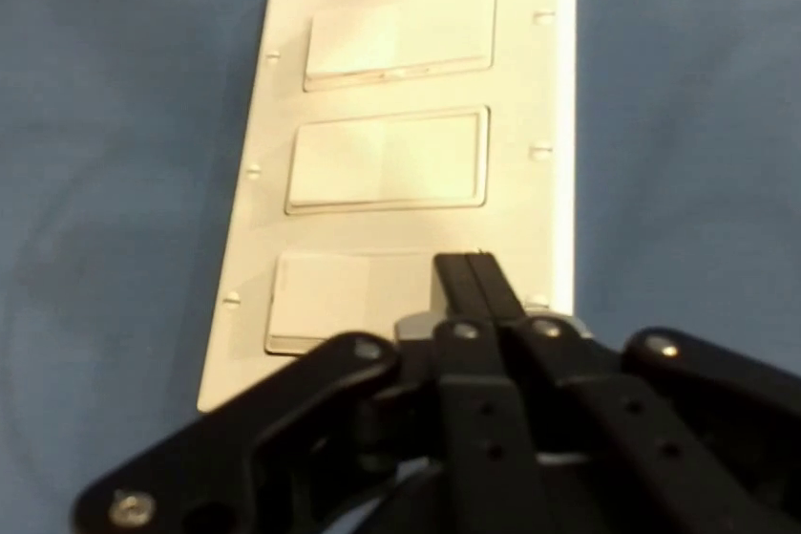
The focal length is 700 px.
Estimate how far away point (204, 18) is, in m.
0.29
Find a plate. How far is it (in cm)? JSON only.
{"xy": [381, 231], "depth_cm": 20.9}
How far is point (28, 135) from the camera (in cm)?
30.9
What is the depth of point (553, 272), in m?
0.19
